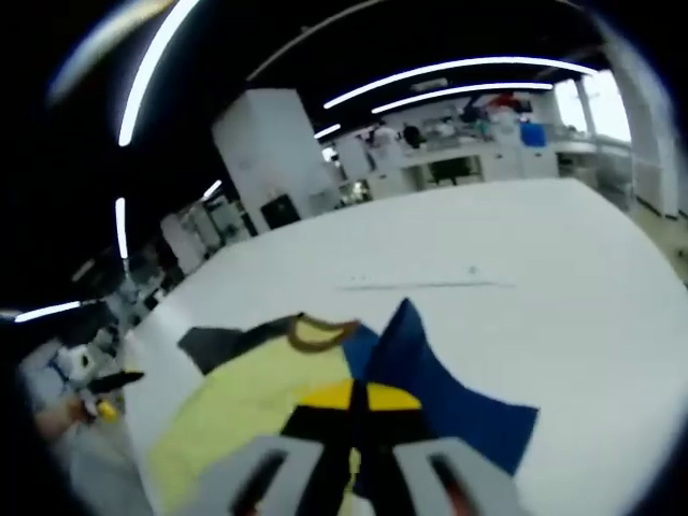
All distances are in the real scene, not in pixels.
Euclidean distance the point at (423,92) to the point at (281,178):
16.8 feet
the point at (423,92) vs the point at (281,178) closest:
the point at (281,178)
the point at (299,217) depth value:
8.8 feet
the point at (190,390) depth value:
1.0 feet
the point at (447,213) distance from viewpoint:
1.9 feet
